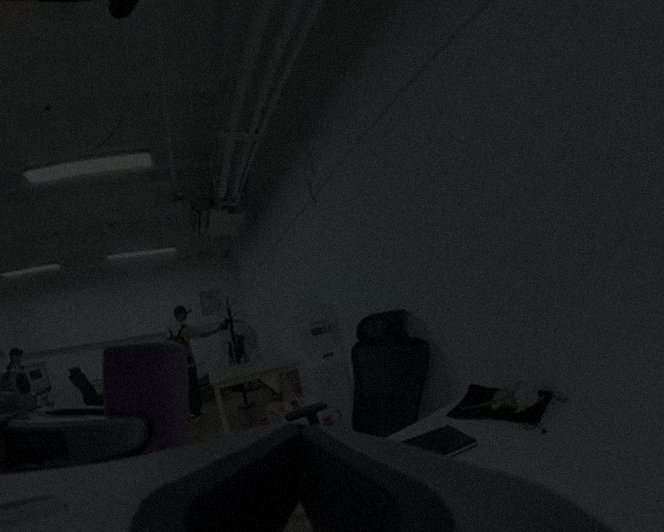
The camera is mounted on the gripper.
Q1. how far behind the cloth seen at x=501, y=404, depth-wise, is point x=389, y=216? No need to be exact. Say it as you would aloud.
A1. Two feet.

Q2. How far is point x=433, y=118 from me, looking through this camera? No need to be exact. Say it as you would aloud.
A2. Three feet.

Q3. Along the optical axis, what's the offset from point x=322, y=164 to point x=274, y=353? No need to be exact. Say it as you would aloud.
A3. Six feet.

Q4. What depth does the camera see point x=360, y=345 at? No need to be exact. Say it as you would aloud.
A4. Five feet.

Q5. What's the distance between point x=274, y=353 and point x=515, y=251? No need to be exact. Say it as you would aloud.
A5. Eleven feet.

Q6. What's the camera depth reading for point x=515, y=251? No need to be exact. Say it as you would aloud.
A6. Three feet.

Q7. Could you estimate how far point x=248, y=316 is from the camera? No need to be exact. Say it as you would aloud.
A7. Sixteen feet.

